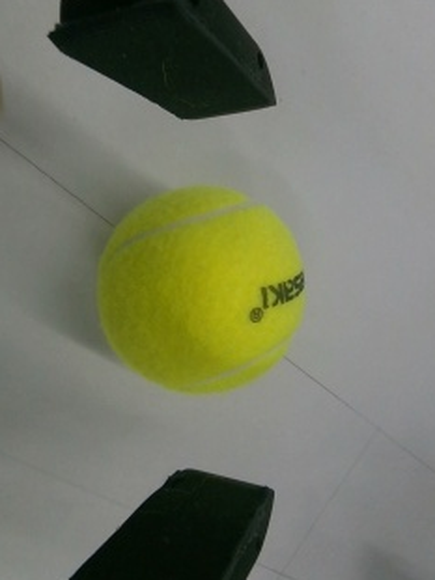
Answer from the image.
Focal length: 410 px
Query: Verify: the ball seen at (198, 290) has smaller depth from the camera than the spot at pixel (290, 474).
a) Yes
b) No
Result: a
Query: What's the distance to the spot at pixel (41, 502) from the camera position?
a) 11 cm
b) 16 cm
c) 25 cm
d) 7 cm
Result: b
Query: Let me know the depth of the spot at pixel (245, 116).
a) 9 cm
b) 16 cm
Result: b
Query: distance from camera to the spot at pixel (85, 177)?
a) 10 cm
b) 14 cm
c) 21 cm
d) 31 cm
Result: b
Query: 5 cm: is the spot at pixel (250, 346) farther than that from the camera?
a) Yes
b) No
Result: a
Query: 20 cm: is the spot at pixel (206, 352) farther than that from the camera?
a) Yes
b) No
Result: b
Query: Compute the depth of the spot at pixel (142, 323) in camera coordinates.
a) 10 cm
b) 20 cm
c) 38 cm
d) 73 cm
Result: a
